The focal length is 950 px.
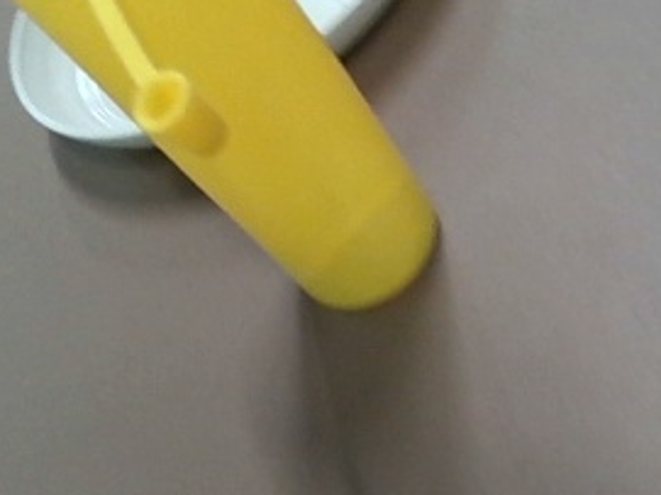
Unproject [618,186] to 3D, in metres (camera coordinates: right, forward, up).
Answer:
(0.080, 0.258, 0.017)

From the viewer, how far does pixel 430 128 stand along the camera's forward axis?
0.304 metres

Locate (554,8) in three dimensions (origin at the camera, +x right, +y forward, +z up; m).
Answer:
(0.073, 0.303, 0.077)

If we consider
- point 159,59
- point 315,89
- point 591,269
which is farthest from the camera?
point 591,269

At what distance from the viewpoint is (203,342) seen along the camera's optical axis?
12.02 inches

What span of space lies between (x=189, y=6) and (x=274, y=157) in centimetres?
4.7

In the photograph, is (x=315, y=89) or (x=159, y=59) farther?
(x=315, y=89)

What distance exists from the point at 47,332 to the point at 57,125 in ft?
0.261

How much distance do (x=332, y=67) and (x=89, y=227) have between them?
6.38 inches

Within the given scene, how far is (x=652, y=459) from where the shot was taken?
0.215 metres

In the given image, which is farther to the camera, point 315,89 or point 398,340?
point 398,340

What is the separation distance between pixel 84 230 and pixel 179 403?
98 mm

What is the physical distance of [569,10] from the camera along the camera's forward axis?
300mm

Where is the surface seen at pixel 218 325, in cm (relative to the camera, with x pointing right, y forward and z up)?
(-3.5, 30.6, -2.5)

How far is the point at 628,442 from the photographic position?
0.723 feet

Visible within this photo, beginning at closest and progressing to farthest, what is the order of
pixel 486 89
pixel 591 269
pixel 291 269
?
pixel 591 269
pixel 291 269
pixel 486 89

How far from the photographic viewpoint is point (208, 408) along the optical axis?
29.0 centimetres

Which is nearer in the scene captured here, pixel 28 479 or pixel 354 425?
pixel 354 425

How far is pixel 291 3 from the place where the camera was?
22.0 cm

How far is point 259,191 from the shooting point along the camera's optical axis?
0.798 ft

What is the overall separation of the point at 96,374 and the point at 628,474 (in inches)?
7.18

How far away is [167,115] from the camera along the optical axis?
0.578 feet

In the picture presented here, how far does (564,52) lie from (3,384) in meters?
0.224
